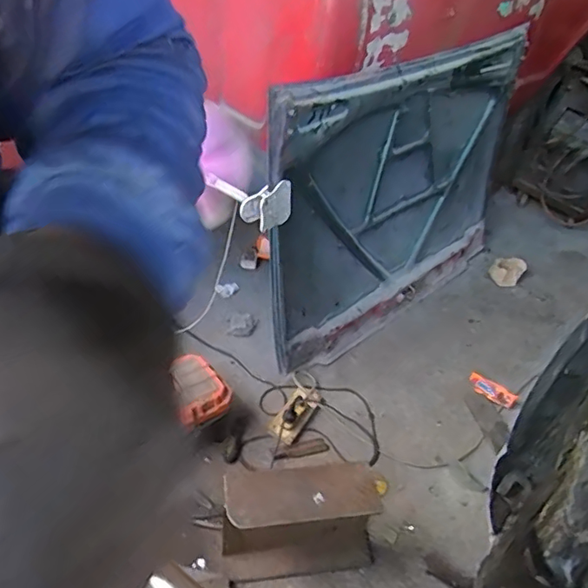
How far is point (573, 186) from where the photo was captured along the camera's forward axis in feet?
8.160

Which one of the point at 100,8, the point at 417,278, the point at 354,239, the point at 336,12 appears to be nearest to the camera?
the point at 100,8

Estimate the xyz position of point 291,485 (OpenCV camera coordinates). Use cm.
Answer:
(-0.6, 41.1, 116.3)

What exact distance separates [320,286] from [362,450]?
1.624 ft

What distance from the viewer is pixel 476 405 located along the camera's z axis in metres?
1.782

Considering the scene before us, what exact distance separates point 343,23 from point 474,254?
4.451 feet

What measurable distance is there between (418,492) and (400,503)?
64mm

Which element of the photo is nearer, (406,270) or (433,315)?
(406,270)

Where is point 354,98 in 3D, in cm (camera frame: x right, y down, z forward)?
(16.6, -53.4, 148.5)

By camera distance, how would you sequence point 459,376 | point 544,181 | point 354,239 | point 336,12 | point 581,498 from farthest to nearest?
1. point 544,181
2. point 459,376
3. point 354,239
4. point 336,12
5. point 581,498

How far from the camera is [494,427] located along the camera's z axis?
1.678 m

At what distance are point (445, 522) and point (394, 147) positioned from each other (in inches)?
43.36

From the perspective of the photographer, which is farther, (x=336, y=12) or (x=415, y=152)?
(x=415, y=152)

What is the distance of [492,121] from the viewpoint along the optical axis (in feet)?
6.878

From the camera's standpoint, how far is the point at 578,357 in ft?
2.334

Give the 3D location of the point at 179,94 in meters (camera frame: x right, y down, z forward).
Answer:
(-0.064, -0.112, 0.301)

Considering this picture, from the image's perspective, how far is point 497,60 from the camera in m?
1.891

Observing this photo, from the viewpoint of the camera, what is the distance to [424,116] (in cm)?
174.6

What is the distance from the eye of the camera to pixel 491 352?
2.188 meters

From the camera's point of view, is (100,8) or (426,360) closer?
(100,8)

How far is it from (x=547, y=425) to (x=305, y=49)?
102.7cm

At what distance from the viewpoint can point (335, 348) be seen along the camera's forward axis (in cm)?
185.1

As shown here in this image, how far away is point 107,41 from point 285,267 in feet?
4.030
